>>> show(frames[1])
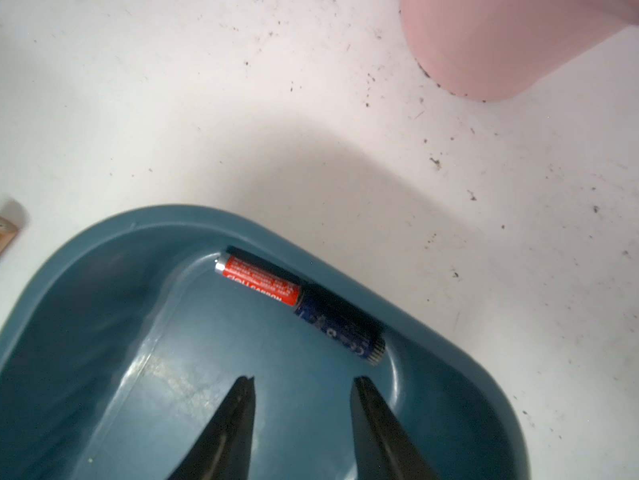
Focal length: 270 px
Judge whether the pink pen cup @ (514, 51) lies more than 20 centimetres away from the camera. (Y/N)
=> N
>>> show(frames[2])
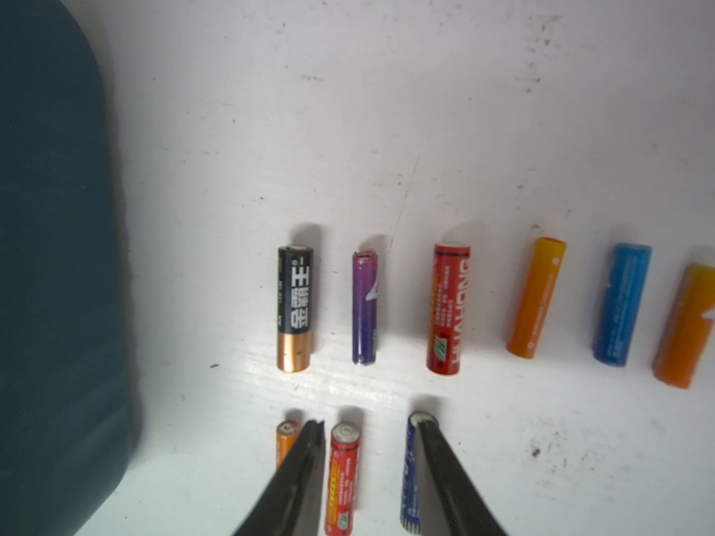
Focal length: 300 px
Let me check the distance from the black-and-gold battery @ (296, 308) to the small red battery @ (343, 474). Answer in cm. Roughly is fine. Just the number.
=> 7
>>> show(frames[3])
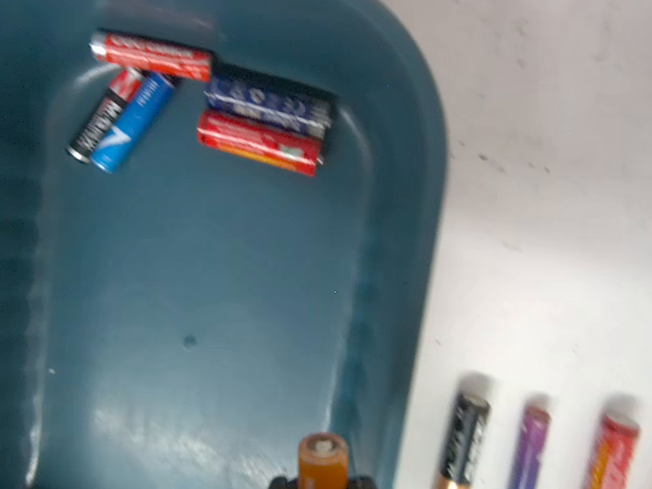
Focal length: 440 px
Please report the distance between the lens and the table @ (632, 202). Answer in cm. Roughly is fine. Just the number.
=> 18
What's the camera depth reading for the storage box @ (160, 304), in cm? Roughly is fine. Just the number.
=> 18
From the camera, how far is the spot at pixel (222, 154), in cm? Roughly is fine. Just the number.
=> 18
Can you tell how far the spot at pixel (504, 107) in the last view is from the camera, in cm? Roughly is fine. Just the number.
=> 18
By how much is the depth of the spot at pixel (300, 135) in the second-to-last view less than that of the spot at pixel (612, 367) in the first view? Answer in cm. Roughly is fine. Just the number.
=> 5
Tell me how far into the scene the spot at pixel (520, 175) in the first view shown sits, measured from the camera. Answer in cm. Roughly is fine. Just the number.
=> 15
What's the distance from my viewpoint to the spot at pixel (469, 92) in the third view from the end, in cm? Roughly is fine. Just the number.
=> 14
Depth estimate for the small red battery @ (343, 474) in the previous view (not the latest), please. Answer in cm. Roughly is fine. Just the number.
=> 13
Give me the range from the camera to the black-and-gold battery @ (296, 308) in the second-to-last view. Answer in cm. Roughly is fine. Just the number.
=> 12
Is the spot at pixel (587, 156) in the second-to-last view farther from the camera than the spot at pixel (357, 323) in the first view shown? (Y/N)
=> N
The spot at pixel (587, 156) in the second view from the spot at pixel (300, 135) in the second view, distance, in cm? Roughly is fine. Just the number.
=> 11
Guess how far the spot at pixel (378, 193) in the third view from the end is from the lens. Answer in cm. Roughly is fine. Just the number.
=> 14
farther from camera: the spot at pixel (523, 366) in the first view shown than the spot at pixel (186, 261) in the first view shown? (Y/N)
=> Y
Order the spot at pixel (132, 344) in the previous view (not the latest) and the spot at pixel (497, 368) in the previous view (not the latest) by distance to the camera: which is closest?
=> spot at pixel (497, 368) in the previous view (not the latest)
